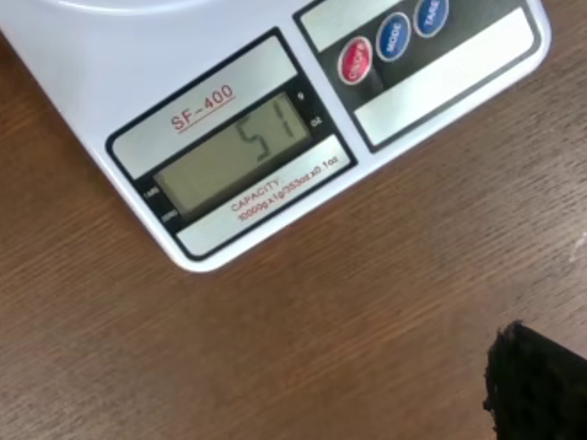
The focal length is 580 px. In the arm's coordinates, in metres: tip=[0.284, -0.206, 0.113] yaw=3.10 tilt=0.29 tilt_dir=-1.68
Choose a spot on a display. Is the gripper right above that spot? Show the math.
Display: pixel (238, 153)
Where the gripper would land: (220, 195)
Offset right in the picture ≈ 0.005 m
Offset up in the picture ≈ 0.015 m
Picture right, in the arm's axes = (cos(yaw), sin(yaw)) = (cos(3.10), sin(3.10)) = (-0.999, 0.042)
Picture up, in the arm's axes = (-sin(yaw), cos(yaw)) = (-0.042, -0.999)
Move = offset right × picture right + offset up × picture up = 0.005 × (-0.999, 0.042) + 0.015 × (-0.042, -0.999) = (-0.006, -0.015) m
Goal = tip + move = (0.284, -0.206) + (-0.006, -0.015) = (0.278, -0.221) m
Distance to move = √((-0.006)² + (-0.015)²) = 0.016 m
Lined up (within 0.02 m)? 0.016 < 0.02, so yes
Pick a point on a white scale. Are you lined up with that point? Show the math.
White scale: pixel (247, 82)
Where the gripper would land: (220, 195)
Offset right in the picture ≈ 0.008 m
Offset up in the picture ≈ 0.039 m
Picture right, in the arm's axes = (cos(yaw), sin(yaw)) = (cos(3.10), sin(3.10)) = (-0.999, 0.042)
Picture up, in the arm's axes = (-sin(yaw), cos(yaw)) = (-0.042, -0.999)
Move = offset right × picture right + offset up × picture up = 0.008 × (-0.999, 0.042) + 0.039 × (-0.042, -0.999) = (-0.010, -0.039) m
Goal = tip + move = (0.284, -0.206) + (-0.010, -0.039) = (0.274, -0.245) m
Distance to move = √((-0.010)² + (-0.039)²) = 0.040 m
Lined up (within 0.02 m)? 0.040 ≥ 0.02, so no
